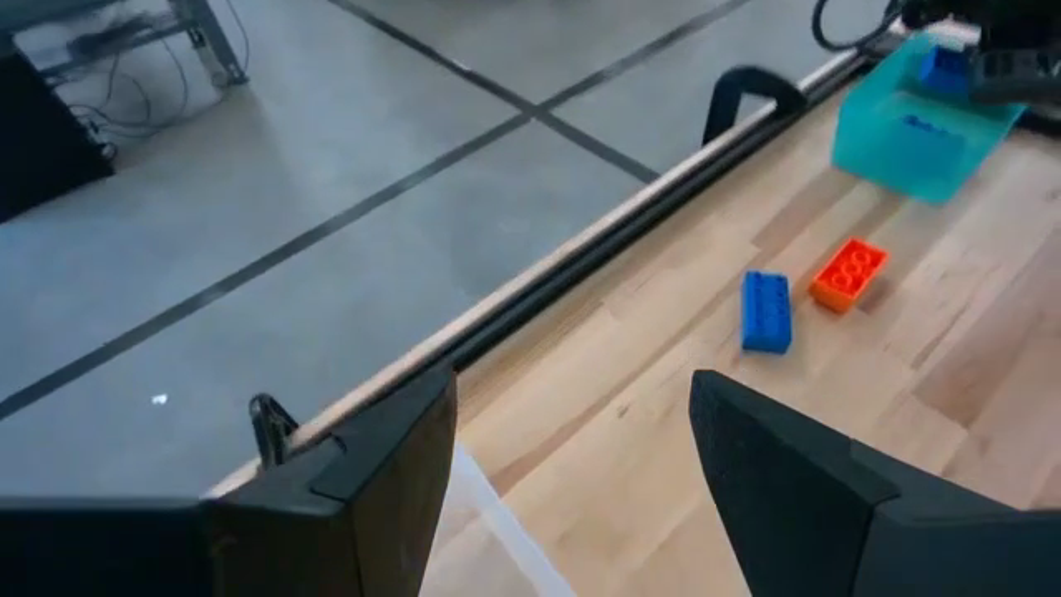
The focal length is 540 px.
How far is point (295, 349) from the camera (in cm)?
158.8
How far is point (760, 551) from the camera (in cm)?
8.1
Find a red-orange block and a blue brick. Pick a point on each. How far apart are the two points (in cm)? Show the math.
Red-orange block: pixel (841, 281), depth ≈ 41.3 cm
Blue brick: pixel (765, 291), depth ≈ 41.0 cm
Offset across the image ≈ 6.1 cm
Depth offset = 41.3 - 41.0 = 0.3 cm
Straight-line distance = √(offset across the image² + depth offset²) = √(6.1² + 0.3²) = 6.1 cm
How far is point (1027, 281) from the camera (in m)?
0.42
